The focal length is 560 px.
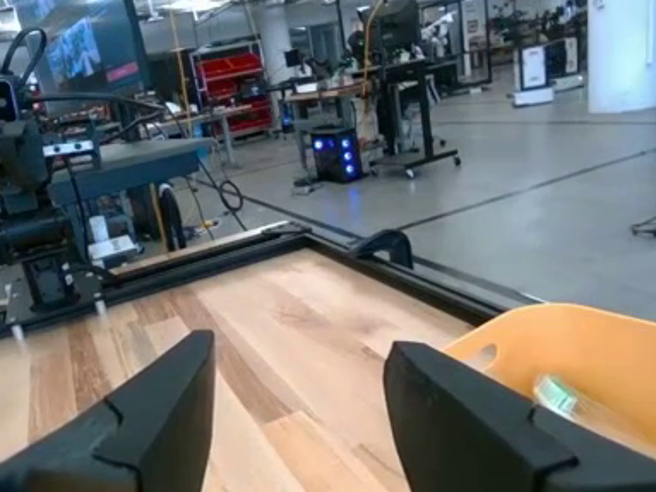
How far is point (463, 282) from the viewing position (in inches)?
111.80

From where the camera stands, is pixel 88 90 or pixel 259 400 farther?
pixel 88 90

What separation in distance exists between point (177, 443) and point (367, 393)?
39.5 centimetres

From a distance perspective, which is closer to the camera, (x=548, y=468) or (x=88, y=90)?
(x=548, y=468)

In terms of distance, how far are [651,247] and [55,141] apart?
2976 millimetres

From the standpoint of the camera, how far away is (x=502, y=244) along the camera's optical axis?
3227 mm

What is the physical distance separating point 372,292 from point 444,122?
5.935 meters

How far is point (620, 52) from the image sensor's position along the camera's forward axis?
555.8 cm

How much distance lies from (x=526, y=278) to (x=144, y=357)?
2458mm

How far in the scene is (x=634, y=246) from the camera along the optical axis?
116.71 inches

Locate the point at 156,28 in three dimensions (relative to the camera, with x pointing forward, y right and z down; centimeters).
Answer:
(494.2, -156.7, -198.9)

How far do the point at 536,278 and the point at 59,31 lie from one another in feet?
7.523

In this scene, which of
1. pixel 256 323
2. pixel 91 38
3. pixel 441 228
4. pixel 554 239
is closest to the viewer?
pixel 256 323

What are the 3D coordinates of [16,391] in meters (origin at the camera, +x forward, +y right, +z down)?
(0.516, -0.313, 0.147)

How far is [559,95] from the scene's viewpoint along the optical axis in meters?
6.607

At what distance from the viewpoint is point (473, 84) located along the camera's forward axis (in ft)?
20.260

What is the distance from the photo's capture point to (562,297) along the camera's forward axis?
8.346 ft

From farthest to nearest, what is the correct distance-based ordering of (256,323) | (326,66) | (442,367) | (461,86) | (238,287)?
(461,86)
(326,66)
(238,287)
(256,323)
(442,367)

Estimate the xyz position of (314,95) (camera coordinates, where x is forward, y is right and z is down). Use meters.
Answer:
(5.075, -0.142, -1.356)

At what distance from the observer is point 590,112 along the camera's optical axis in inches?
236.49

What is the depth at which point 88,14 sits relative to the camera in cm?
103.0

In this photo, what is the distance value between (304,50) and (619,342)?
5.391 m
